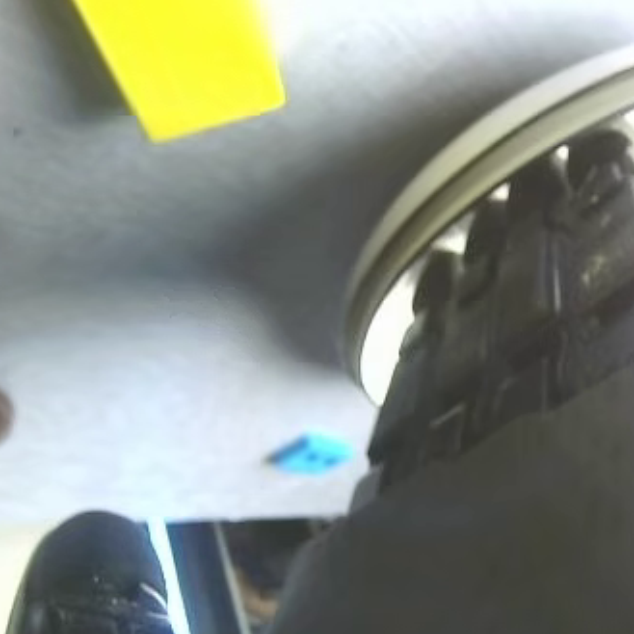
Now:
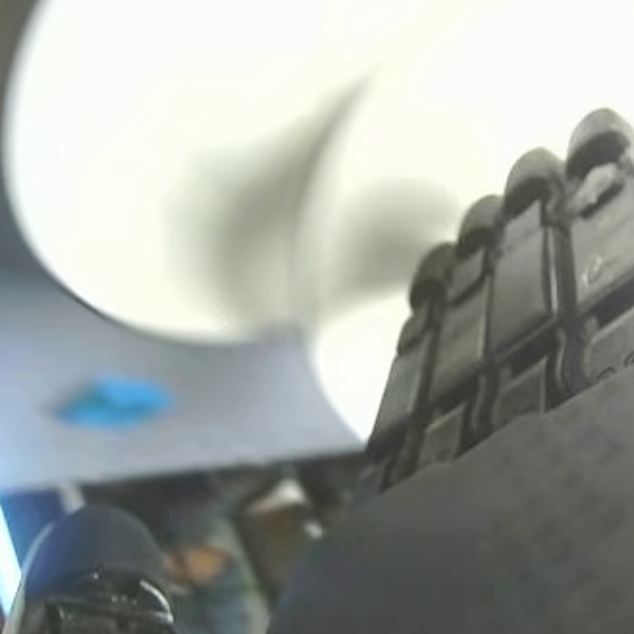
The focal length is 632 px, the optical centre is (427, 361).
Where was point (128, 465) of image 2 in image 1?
[299, 506]
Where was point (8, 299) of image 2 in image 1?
[278, 373]
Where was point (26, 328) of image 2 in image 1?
[279, 393]
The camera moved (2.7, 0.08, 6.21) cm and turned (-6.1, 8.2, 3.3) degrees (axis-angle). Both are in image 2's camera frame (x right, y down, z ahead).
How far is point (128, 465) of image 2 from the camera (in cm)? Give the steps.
Match in image 1: (299, 506)
Lens distortion: small
Without the rotation = (299, 506) rotated by (6.1, -8.2, -3.3) degrees = (212, 451)
Parallax in x = 212 − 128 = 84 px
Pixels from centre = 212 − 427 = -215 px
Depth = (focal length × move right − pixels from centre × move ahead) / parallax = (632 × 2.7 − (-215) × 6.21) / 84 = (1706.4 − (-1335.15)) / 84 = 3041.55 / 84 = 36.2 cm
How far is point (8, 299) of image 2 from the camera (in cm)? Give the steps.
Match in image 1: (278, 373)
Lens distortion: small
Without the rotation = (278, 373) rotated by (6.1, -8.2, -3.3) degrees = (177, 316)
Parallax in x = 177 − 8 = 169 px
Pixels from centre = 177 − 427 = -250 px
Depth = (focal length × move right − pixels from centre × move ahead) / parallax = (632 × 2.7 − (-250) × 6.21) / 169 = (1706.4 − (-1552.5)) / 169 = 3258.9 / 169 = 19.3 cm
